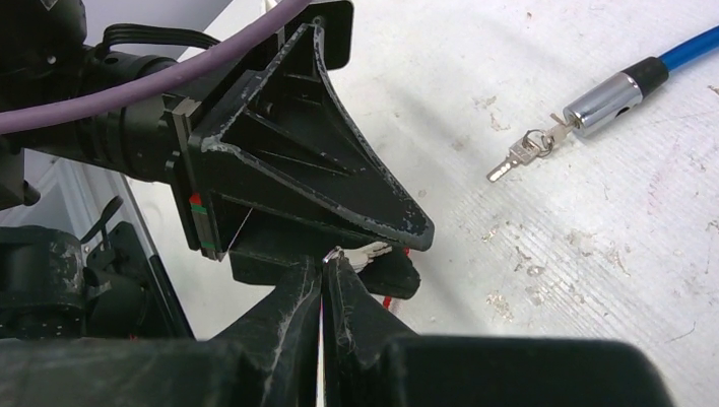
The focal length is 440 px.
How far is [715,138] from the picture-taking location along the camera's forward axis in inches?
11.23

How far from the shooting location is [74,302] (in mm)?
325

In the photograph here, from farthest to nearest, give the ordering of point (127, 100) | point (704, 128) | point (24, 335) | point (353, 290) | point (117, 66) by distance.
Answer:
1. point (24, 335)
2. point (704, 128)
3. point (117, 66)
4. point (127, 100)
5. point (353, 290)

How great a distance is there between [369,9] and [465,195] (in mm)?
220

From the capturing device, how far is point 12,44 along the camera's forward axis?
0.489ft

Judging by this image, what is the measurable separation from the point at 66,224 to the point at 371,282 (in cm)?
51.3

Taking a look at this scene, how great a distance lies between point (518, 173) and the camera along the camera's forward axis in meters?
0.33

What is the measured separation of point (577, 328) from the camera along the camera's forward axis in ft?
0.92

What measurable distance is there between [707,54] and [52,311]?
0.49m

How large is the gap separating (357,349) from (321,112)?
12.9cm

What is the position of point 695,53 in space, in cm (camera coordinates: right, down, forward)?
(21.5, -9.6, 29.7)

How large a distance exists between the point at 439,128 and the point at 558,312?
0.16 m

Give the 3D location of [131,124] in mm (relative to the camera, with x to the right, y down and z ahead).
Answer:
(-95, -33, 177)

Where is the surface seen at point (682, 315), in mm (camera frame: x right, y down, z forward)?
(185, 64, 262)

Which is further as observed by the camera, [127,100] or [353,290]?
[127,100]

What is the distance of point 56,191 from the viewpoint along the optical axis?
0.56 metres

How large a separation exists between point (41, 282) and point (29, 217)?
33.0 centimetres

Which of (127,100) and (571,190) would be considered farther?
(571,190)

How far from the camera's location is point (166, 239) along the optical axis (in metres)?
0.45

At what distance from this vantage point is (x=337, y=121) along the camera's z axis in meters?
0.18

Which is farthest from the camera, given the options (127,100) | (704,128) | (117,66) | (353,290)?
(704,128)

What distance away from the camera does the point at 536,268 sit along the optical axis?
300mm
